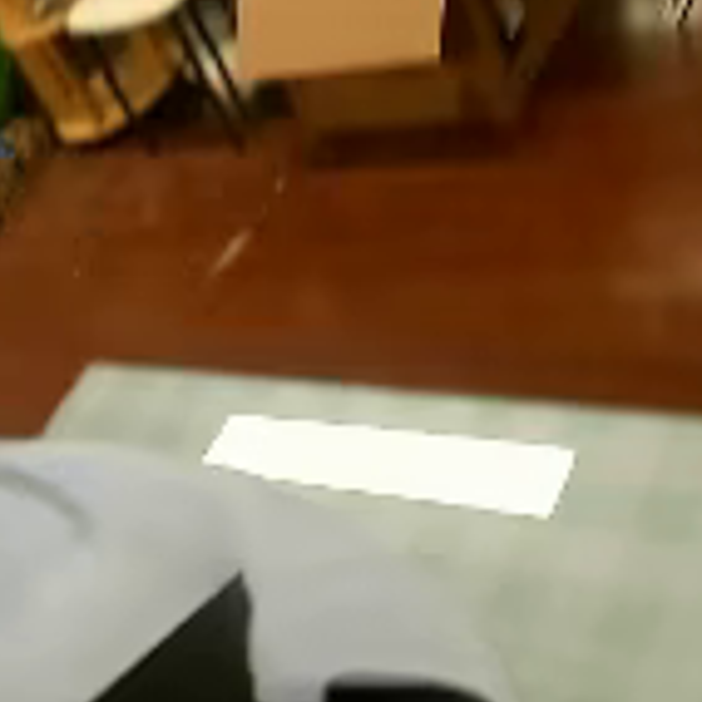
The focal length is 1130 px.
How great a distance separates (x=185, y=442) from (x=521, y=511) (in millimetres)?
307

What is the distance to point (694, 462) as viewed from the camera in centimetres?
71.8

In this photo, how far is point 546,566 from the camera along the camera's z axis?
71.6 centimetres

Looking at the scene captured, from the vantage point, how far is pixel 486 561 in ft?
2.409

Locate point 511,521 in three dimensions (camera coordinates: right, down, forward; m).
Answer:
(0.105, 0.112, 0.747)

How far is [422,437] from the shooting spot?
32.58 inches

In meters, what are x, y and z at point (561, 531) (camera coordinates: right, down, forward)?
(0.133, 0.115, 0.727)

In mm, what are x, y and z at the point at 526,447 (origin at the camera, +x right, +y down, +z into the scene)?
(119, 66, 782)

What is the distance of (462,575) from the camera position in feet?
2.406

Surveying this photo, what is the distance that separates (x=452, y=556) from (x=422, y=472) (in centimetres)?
8.0

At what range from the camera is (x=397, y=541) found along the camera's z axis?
0.773m

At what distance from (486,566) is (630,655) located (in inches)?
4.30

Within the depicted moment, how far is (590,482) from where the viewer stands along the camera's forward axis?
2.429 feet

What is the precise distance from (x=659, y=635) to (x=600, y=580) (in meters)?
0.050

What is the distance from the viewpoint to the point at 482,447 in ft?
2.619

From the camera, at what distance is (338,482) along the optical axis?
834mm
